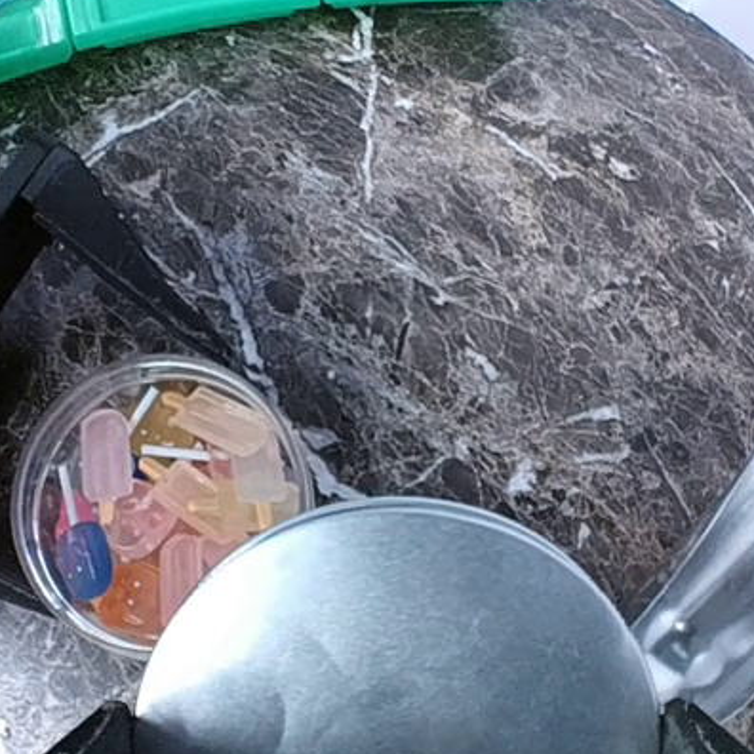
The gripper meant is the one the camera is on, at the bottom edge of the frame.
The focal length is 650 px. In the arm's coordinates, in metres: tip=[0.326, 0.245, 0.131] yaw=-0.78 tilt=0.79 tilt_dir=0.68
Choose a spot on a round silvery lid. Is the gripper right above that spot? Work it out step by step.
Round silvery lid: at (400, 684)
Going straight down, the gripper lands at: (395, 745)
Error right in the image: about -0.001 m
Error up in the image: about 0.011 m
Image right, in the arm's axes = (cos(yaw), sin(yaw)) = (cos(-0.78), sin(-0.78)) = (0.711, -0.703)
Image up, in the arm's axes = (-sin(yaw), cos(yaw)) = (0.703, 0.711)
Move = error right * image right + error up * image up = -0.001 * (0.711, -0.703) + 0.011 * (0.703, 0.711) = (0.007, 0.009) m
Target = tip + move = (0.326, 0.245) + (0.007, 0.009) = (0.333, 0.254) m
Distance to move = sqrt(0.007^2 + 0.009^2) = 0.011 m
Lined up (within 0.02 m)? 0.011 < 0.02, so yes
